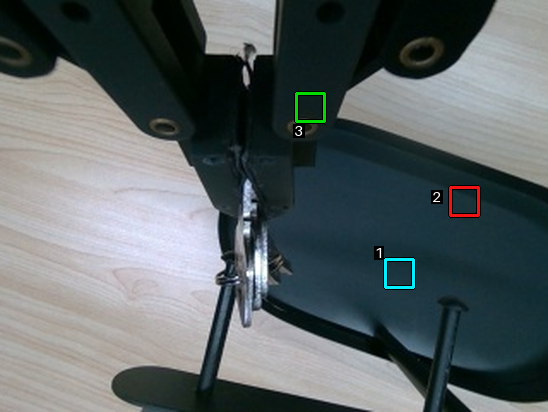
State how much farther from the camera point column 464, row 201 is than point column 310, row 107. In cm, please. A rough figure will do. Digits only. 22
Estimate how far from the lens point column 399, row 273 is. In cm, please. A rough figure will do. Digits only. 29
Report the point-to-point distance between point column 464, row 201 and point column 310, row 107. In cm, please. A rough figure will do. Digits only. 26
